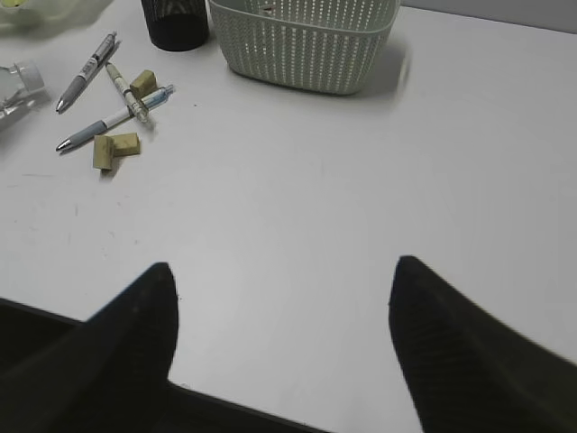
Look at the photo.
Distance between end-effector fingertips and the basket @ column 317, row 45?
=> About 0.390m
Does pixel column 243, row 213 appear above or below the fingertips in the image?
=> Above
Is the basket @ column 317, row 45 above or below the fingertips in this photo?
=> Above
